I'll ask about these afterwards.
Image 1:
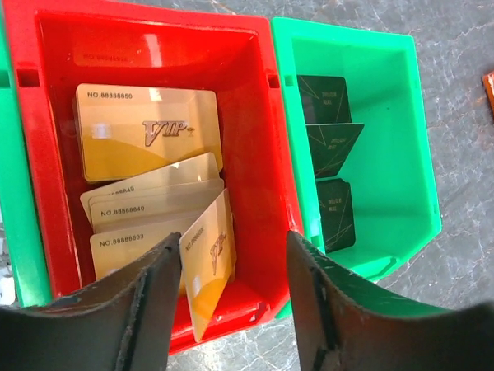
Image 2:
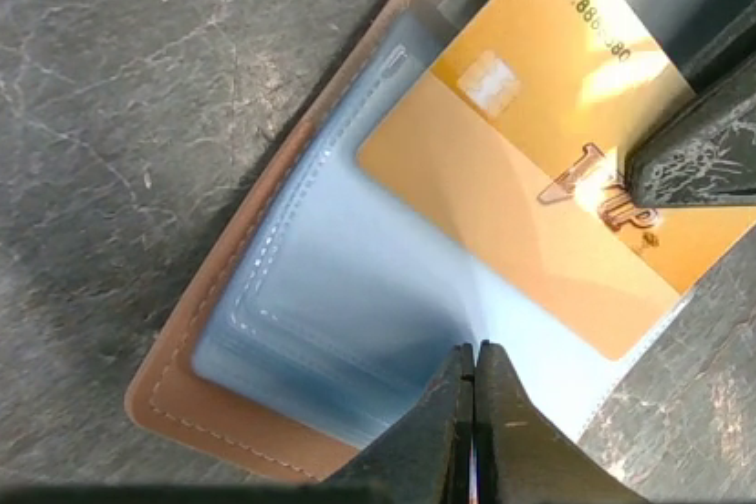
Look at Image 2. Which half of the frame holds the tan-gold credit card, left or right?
Right.
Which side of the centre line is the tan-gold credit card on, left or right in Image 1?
Left.
